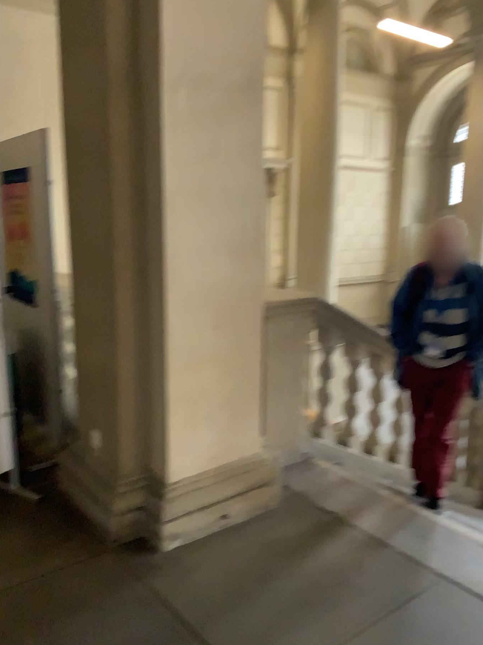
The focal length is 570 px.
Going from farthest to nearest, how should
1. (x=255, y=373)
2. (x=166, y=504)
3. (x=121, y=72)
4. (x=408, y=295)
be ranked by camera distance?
1. (x=408, y=295)
2. (x=255, y=373)
3. (x=166, y=504)
4. (x=121, y=72)

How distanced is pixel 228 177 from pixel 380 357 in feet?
6.51

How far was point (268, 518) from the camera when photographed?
9.23ft

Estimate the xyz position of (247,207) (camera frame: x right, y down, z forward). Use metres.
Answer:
(0.03, -0.54, 2.63)

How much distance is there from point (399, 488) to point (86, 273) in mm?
2036

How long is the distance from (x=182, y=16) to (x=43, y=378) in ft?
7.93

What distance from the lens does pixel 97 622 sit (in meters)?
2.09

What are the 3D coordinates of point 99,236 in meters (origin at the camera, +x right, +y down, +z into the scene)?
(-0.64, -0.39, 2.55)

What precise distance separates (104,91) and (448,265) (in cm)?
191

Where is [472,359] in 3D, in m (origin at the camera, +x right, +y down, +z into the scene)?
(1.26, 0.20, 3.09)

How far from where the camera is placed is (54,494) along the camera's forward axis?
301 cm

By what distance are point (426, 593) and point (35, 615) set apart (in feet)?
4.97

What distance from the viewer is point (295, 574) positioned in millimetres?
2368

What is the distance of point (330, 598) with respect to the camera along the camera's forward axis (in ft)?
7.29

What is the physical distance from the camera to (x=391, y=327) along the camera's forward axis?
3305mm

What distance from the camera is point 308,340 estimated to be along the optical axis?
136 inches

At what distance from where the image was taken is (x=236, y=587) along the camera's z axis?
2285mm

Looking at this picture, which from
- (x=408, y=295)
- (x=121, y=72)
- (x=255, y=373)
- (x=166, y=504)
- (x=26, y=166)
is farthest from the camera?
(x=26, y=166)

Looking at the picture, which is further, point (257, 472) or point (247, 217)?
point (257, 472)

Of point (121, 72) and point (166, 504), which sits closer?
point (121, 72)

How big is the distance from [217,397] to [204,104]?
4.32 feet

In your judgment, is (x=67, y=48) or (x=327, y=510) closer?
(x=67, y=48)

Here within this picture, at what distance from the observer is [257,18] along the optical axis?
101 inches
